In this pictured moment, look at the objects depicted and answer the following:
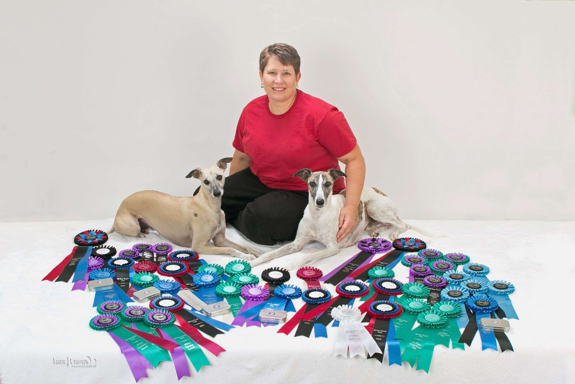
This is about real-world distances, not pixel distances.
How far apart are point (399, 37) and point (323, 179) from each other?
1.51m

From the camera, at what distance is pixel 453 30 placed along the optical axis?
3885 mm

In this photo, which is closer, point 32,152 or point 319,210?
point 319,210

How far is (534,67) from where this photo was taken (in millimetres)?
3945

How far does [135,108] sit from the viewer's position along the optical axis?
4.07m

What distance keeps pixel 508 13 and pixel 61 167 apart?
366 centimetres

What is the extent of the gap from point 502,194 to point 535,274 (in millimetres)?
1352

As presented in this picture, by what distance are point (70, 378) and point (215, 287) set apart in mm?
876

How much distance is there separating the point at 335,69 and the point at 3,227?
2.84m

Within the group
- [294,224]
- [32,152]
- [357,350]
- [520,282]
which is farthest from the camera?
[32,152]

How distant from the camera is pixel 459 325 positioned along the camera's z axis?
2.30 metres

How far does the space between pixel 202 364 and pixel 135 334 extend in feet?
1.14

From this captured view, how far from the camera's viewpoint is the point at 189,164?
13.9 feet

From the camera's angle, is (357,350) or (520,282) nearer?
(357,350)

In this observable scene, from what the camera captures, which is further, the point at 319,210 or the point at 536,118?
the point at 536,118

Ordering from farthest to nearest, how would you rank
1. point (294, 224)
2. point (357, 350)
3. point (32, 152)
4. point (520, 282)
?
point (32, 152) > point (294, 224) > point (520, 282) > point (357, 350)

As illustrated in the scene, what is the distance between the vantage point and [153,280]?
2758 millimetres

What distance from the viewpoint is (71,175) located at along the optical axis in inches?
165

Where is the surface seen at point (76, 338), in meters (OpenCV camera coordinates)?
(-0.89, 0.62, 2.19)

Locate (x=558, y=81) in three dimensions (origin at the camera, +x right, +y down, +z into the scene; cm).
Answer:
(207, -84, 396)

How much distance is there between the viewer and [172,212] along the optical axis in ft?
11.0

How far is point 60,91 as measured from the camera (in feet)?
13.1

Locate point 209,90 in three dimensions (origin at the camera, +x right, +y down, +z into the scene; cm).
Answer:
(-61, -79, 406)
